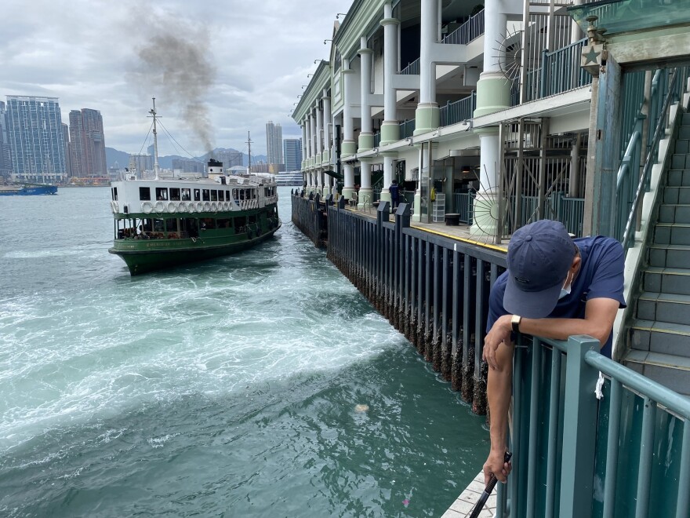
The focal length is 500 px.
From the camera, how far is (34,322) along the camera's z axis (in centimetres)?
1677

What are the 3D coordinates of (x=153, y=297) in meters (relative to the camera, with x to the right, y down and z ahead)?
(-7.89, 1.60, 20.38)

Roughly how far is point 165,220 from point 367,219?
12550 mm

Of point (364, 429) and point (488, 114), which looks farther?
point (488, 114)

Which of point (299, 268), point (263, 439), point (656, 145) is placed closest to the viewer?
point (656, 145)

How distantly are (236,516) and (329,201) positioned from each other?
1125 inches

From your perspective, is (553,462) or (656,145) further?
(656,145)

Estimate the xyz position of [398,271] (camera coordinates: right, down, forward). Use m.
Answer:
(1.65, 0.40, 15.23)

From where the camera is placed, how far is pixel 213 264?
28.0 m

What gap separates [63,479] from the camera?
25.1ft

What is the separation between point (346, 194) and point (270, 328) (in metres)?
19.5

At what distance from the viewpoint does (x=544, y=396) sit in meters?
2.57

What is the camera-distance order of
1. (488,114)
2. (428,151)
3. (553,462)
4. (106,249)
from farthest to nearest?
(106,249) > (428,151) > (488,114) > (553,462)

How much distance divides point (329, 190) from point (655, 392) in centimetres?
4425

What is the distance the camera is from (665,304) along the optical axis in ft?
15.6

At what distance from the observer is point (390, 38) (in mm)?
22484

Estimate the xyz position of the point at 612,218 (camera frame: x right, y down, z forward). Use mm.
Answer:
(2243, -338, 4148)

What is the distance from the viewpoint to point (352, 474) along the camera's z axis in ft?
24.7

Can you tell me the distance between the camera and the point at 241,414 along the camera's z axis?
9539mm

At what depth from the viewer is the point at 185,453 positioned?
326 inches

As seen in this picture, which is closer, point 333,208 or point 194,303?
point 194,303

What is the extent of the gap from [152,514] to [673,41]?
7.83m

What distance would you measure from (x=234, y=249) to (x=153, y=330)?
15626 millimetres
